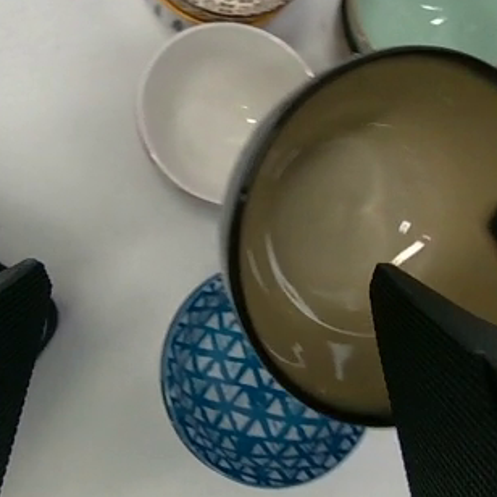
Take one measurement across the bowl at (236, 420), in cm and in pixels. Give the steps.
True span ~ 10.8 cm
Edges: (170, 326), (312, 478)
Apparent span = sqrt((312 - 170)**2 + (478 - 326)**2) = 208 px
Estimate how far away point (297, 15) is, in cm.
47.4
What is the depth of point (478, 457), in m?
0.084
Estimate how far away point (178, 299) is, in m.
0.404
